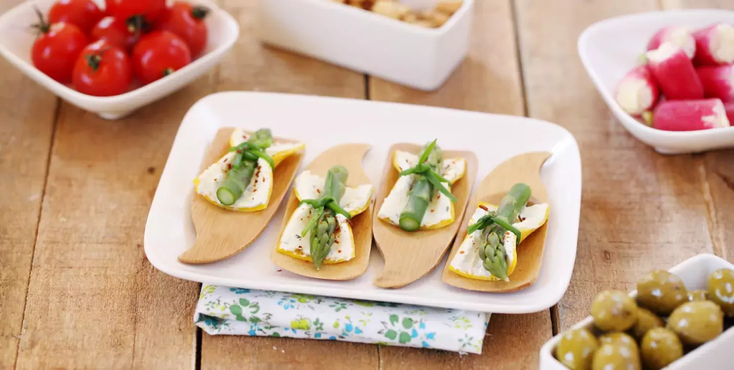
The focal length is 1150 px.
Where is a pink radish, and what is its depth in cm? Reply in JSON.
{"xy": [690, 115], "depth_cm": 80.8}
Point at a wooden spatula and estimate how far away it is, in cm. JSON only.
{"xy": [416, 243], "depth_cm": 73.9}
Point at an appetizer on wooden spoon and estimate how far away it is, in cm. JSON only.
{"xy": [245, 171], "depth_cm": 77.8}
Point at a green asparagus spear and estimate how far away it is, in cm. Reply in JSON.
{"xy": [326, 214], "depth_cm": 74.2}
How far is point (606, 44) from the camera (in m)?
0.908
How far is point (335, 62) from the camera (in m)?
0.927
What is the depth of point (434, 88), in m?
0.904
